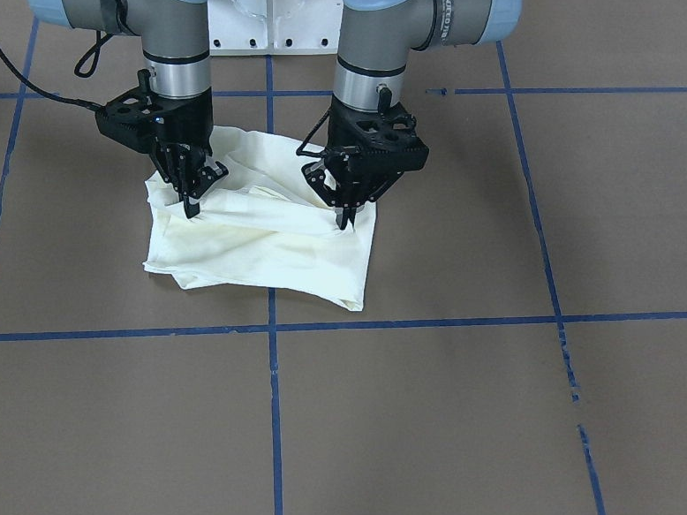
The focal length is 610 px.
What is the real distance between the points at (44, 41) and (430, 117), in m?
0.654
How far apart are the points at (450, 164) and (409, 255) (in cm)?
17.7
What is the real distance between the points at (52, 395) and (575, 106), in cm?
91.0
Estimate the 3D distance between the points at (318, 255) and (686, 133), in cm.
66.4
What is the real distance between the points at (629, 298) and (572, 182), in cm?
19.8
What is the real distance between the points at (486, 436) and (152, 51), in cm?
61.7
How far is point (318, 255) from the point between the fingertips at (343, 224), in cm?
6.5
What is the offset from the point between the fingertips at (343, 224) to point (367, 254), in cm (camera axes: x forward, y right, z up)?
7.2, 3.8, -4.0
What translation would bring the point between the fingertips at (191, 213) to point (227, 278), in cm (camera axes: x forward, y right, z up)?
-0.1, 5.0, -9.0
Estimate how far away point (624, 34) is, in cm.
108.1
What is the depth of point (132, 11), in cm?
64.1
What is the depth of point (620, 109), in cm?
101.6
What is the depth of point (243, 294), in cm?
85.4
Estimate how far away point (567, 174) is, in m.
0.962
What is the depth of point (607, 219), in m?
0.927
